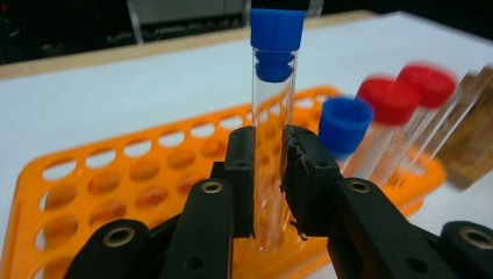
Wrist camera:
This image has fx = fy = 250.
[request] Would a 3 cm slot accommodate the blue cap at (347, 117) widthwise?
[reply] yes
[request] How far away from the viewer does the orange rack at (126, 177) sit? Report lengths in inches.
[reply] 5.9 in
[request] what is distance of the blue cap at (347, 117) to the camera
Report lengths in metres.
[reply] 0.086 m
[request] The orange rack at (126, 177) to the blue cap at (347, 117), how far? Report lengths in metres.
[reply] 0.127 m
